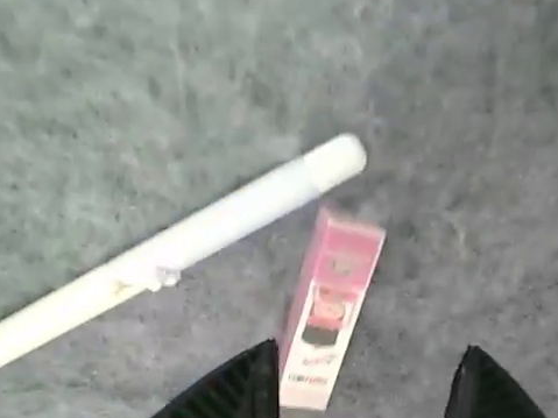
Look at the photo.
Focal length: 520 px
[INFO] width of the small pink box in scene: 0.020 metres
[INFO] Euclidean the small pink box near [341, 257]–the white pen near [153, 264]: 0.054 metres
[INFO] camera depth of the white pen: 0.150 metres
